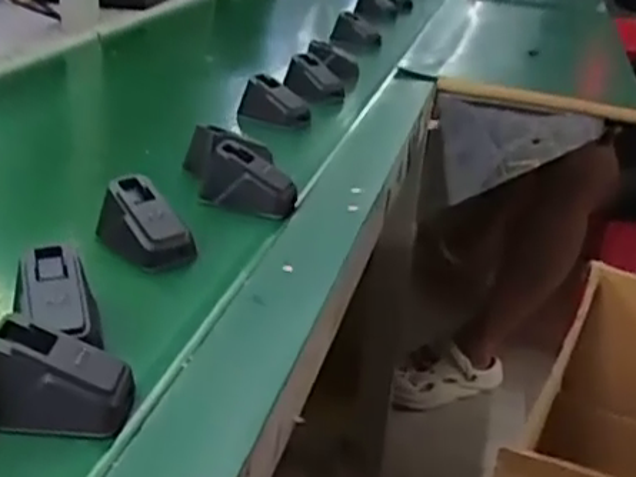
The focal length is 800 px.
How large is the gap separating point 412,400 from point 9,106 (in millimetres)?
882

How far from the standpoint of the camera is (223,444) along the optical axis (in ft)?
1.234

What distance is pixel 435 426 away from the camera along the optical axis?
1.521 metres

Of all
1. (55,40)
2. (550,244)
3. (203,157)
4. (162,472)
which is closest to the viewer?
(162,472)

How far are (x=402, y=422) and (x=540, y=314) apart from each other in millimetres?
336

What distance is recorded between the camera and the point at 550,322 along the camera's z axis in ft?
5.139

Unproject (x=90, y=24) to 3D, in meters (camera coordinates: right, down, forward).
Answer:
(-0.333, -0.313, 1.160)

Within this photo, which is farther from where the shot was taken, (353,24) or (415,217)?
(353,24)

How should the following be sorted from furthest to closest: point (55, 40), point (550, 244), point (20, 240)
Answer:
point (550, 244) > point (20, 240) > point (55, 40)

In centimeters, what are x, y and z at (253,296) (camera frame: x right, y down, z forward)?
(-3.8, 3.4, 46.5)

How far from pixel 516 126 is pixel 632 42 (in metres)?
1.309

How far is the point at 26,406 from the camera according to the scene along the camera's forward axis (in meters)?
0.355

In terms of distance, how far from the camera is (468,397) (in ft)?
5.050

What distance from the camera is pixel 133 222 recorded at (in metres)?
0.508

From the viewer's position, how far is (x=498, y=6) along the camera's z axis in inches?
63.62

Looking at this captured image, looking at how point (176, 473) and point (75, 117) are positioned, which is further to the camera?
point (75, 117)

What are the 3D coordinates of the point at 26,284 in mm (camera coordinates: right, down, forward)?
(-154, 25, 418)

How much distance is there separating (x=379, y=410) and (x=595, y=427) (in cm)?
66.7

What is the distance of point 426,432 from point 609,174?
0.577 metres

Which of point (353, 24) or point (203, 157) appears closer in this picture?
point (203, 157)

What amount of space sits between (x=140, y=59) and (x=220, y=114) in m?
0.138

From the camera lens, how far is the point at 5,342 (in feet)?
1.146

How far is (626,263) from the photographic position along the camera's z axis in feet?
5.144
